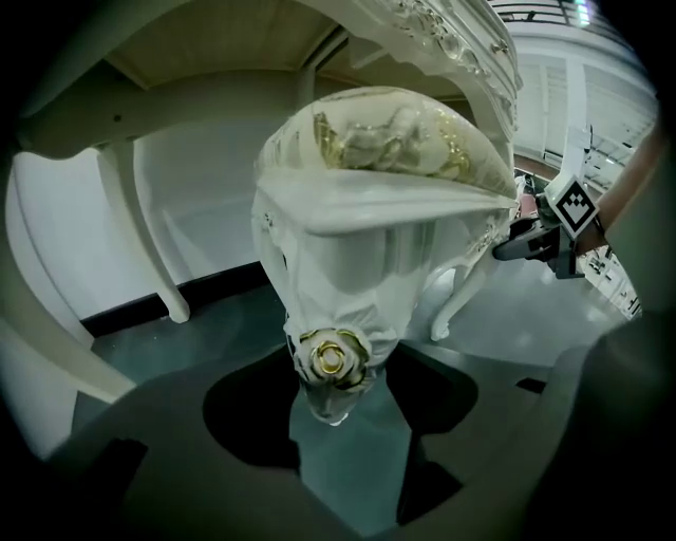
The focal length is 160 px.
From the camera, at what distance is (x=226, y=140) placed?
278mm

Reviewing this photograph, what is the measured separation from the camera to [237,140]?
29.2cm
